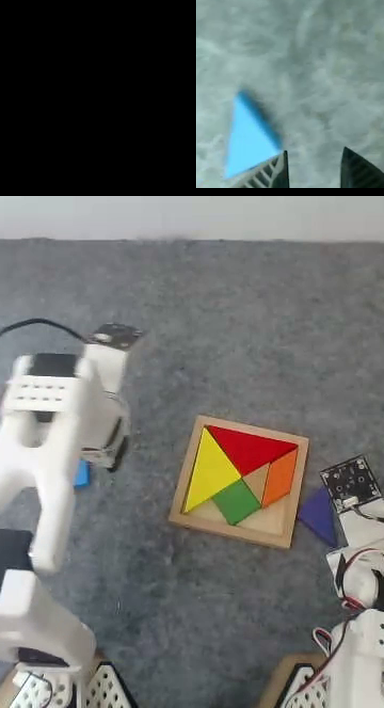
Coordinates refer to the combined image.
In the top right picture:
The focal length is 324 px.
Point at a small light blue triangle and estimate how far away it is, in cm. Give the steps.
Position in the image: (248, 137)
Opposite edges: (229, 133), (281, 139)
Size in pixels = sqrt((281 - 229)**2 + (139 - 133)**2) = 52 px
Physical size ~ 2.5 cm
Depth = focal length * physical size / size in pixels = 324 * 2.5 / 52 = 15.6 cm
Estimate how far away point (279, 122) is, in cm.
15.7
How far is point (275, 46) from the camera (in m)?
0.14
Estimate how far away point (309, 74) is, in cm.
14.5
